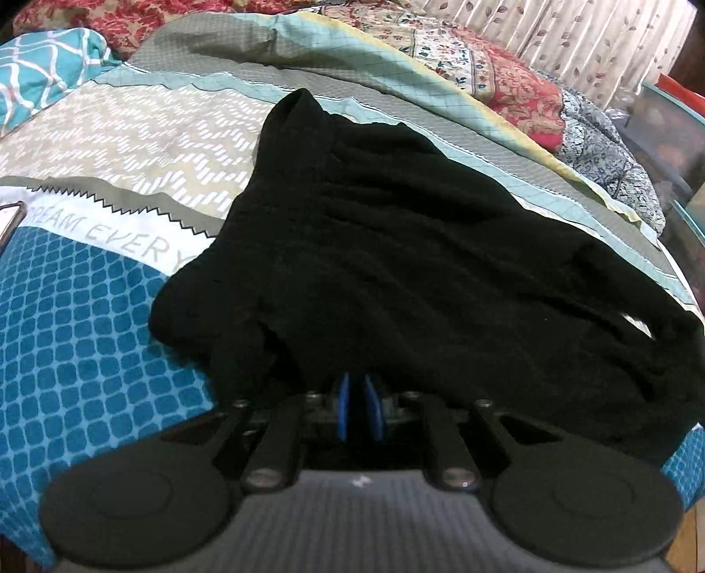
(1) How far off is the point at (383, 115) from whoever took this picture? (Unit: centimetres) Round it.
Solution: Looks like 43 cm.
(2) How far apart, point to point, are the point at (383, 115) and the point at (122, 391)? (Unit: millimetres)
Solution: They're about 468 mm apart.
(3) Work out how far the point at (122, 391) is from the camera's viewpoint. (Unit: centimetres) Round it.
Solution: Maybe 11 cm.
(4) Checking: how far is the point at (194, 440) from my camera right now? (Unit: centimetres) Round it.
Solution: Its depth is about 7 cm.
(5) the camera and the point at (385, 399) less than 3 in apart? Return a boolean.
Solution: False
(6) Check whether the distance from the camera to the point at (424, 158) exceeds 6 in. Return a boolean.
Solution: True
